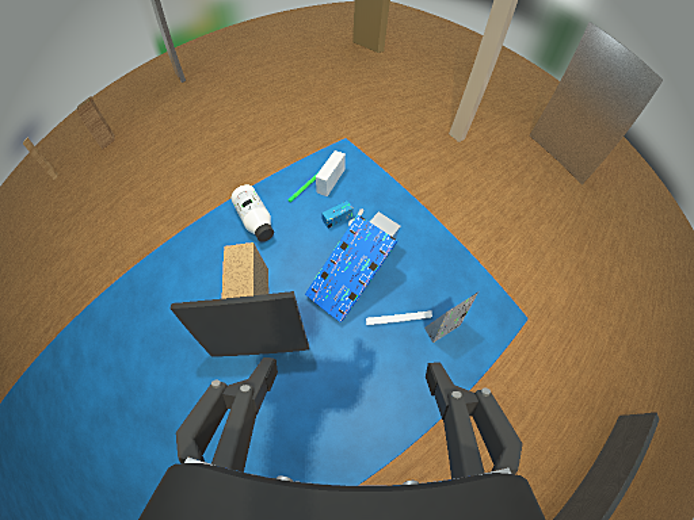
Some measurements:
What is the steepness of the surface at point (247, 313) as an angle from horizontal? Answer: About 71 deg.
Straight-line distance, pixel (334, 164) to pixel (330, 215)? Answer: About 10.3 cm.
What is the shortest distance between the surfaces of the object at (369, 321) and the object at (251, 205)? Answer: About 20.2 cm.
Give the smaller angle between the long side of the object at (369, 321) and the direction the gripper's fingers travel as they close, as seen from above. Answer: About 7 deg.
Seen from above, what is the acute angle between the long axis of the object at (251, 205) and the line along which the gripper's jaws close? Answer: About 54 deg.
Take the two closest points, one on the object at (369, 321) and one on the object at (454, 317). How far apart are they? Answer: About 0.8 cm.
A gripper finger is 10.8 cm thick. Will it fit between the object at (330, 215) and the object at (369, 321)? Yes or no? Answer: Yes.
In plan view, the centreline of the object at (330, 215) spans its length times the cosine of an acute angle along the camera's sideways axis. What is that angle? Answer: About 33 deg.
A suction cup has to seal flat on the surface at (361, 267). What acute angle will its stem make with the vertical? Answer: About 29 deg.
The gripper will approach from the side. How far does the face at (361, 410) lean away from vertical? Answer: About 90 deg.
